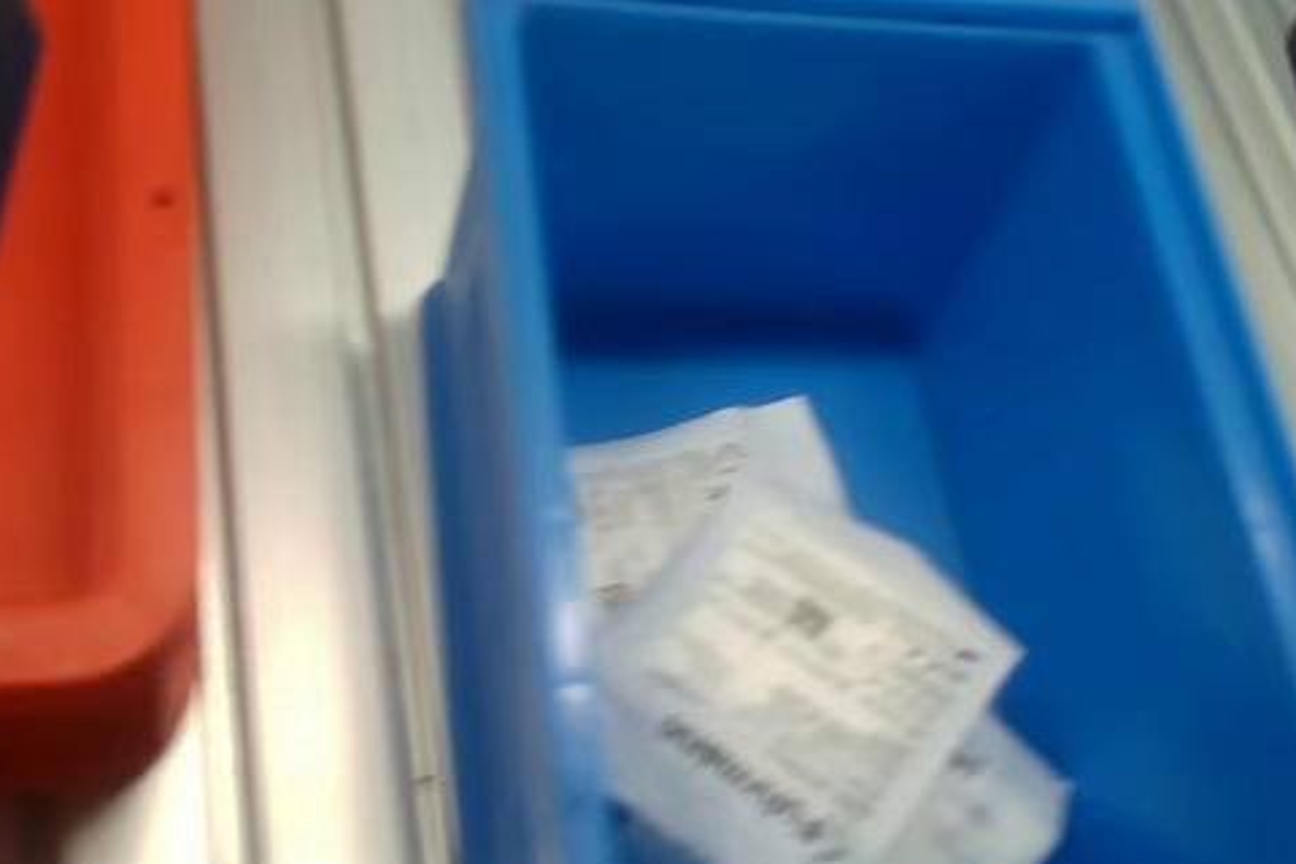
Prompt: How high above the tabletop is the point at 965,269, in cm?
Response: 4.1 centimetres.

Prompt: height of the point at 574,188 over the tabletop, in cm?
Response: 5.9 centimetres.

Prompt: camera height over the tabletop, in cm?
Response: 37.2 centimetres.

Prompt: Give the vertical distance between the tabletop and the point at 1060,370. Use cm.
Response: 7.1 centimetres.

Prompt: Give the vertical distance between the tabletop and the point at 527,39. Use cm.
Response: 10.9 centimetres.

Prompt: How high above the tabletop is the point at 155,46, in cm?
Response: 7.9 centimetres.

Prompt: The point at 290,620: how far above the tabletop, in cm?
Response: 0.0 centimetres.

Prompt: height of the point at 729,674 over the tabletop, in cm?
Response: 5.7 centimetres.

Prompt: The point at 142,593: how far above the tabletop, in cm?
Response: 8.1 centimetres.

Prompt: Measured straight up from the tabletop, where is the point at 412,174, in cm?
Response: 0.0 centimetres.

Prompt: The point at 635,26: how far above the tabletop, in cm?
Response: 11.5 centimetres.

